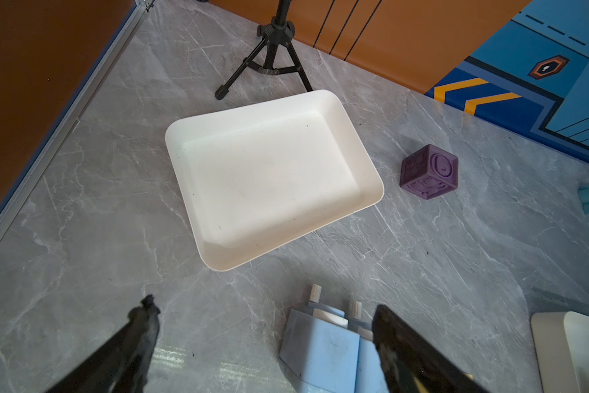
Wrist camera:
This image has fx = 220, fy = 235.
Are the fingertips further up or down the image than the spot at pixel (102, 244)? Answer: down
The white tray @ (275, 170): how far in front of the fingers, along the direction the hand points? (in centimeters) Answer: 25.4 cm
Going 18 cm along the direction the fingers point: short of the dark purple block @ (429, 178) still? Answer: yes
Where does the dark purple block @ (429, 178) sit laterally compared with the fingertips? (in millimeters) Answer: right by 249 mm
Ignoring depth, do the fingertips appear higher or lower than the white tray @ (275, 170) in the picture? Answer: lower
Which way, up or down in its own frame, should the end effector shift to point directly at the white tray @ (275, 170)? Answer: down
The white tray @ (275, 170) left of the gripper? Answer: no
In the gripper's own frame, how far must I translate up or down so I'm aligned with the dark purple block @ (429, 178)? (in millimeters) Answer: down by 48 mm
